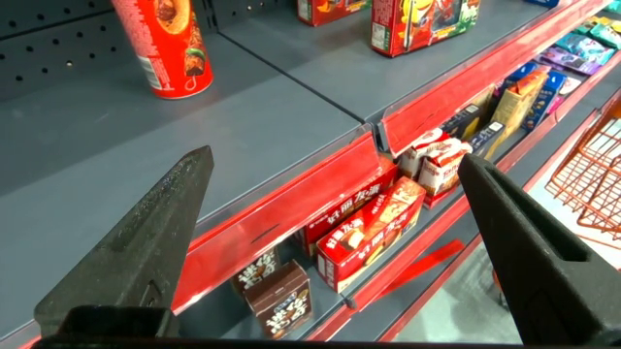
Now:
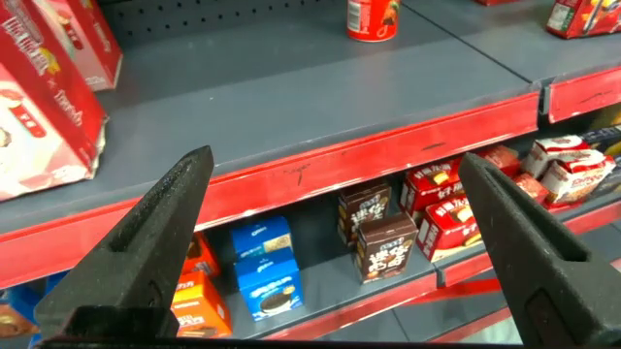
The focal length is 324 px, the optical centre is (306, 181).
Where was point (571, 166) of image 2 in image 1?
[438, 160]
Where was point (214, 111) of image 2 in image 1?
out of view
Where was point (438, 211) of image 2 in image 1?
[328, 244]
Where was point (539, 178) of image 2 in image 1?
[416, 177]
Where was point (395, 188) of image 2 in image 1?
hidden
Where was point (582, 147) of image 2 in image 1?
[444, 138]
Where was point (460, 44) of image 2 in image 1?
[287, 81]
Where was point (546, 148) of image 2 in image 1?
[415, 146]
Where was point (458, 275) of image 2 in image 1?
[368, 296]
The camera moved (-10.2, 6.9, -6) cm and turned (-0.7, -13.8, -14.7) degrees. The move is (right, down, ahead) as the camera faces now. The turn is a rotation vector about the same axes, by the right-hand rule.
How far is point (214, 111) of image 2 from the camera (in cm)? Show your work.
In image 1: out of view, so can't triangulate
Depth ≈ 32.6 cm
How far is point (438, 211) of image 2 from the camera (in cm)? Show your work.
In image 1: (328, 244)
Lens distortion: small
Without the rotation = (328, 244) rotated by (0.7, 13.8, 14.7) degrees = (391, 256)
Shift in x = 391 - 438 = -47 px
Pixels from centre = 391 - 306 = 85 px
Depth = (focal length · move right - pixels from centre · move ahead) / shift = (324 · (-10.2) - 85 · (-6)) / (-47) = (-3304.8 - (-510)) / (-47) = -2794.8 / (-47) = 59.5 cm
